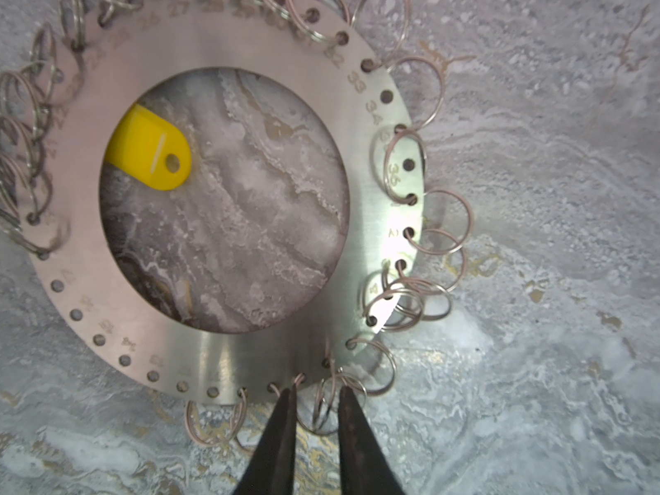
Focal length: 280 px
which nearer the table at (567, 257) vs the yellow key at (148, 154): the yellow key
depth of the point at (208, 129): 9.8cm
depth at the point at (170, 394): 10.5cm
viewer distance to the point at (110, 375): 10.8cm
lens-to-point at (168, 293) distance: 10.5cm
